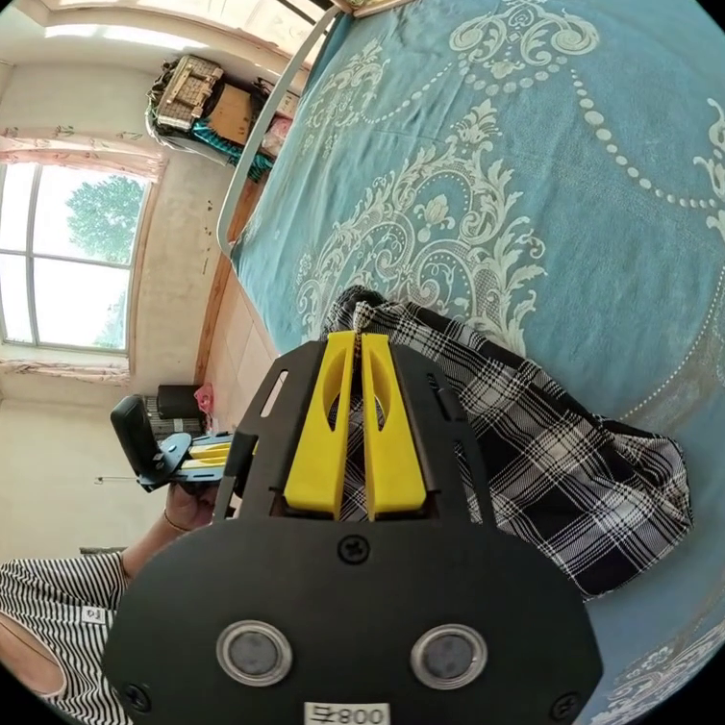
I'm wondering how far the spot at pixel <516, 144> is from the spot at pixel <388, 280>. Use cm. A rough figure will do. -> 25 centimeters
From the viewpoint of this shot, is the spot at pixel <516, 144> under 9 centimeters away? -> No
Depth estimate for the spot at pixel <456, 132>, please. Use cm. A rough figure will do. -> 28 centimeters
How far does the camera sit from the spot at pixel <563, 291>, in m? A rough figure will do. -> 0.21 meters
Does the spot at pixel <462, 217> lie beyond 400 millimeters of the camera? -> No
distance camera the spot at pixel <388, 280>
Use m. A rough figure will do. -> 0.38 meters
